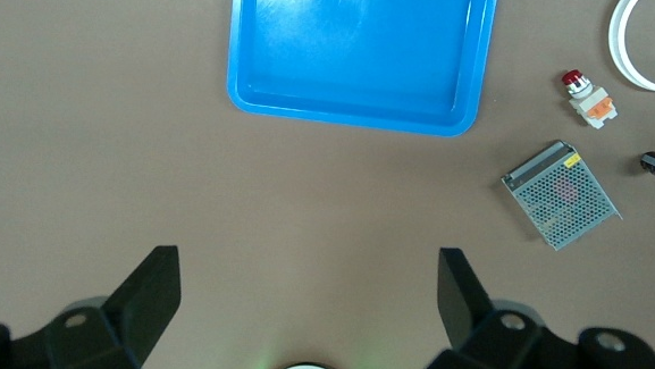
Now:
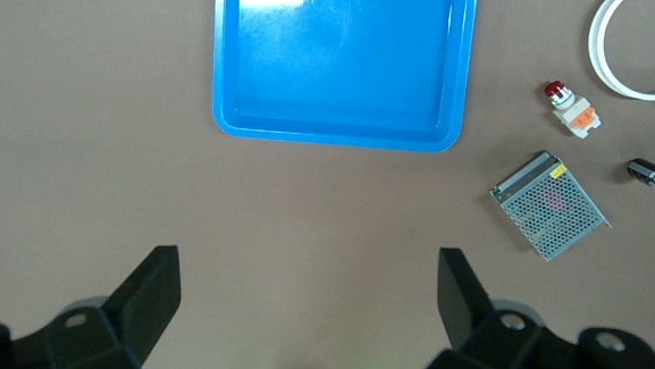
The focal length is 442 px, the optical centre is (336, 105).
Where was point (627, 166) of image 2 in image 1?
[640, 158]
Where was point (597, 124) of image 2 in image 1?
[613, 115]
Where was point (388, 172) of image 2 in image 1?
[401, 155]
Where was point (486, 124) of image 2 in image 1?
[501, 110]
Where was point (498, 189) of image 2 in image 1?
[510, 176]
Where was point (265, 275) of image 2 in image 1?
[271, 254]
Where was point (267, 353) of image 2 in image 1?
[270, 332]
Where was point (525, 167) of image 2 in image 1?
[538, 155]
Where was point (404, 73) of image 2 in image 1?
[422, 55]
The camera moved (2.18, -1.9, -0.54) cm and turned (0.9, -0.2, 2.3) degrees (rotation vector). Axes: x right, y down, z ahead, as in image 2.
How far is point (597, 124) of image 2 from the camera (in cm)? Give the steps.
Match in image 1: (613, 115)
Lens distortion: small
Corrected for the turn = (613, 115) rotated by (-0.9, 0.2, -2.3) degrees = (616, 111)
Parallax in x = 616 - 597 = 19 px
Pixels from centre = 616 - 336 = 280 px
Depth = (focal length * move right - pixels from centre * move ahead) / parallax = (442 * 2.18 - 280 * (-0.54)) / 19 = (963.56 - (-151.2)) / 19 = 1114.76 / 19 = 58.7 cm
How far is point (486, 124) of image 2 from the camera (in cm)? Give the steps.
Match in image 1: (501, 110)
Lens distortion: small
Corrected for the turn = (501, 110) rotated by (-0.9, 0.2, -2.3) degrees = (503, 110)
Parallax in x = 503 - 486 = 17 px
Pixels from centre = 503 - 336 = 167 px
Depth = (focal length * move right - pixels from centre * move ahead) / parallax = (442 * 2.18 - 167 * (-0.54)) / 17 = (963.56 - (-90.18)) / 17 = 1053.74 / 17 = 62.0 cm
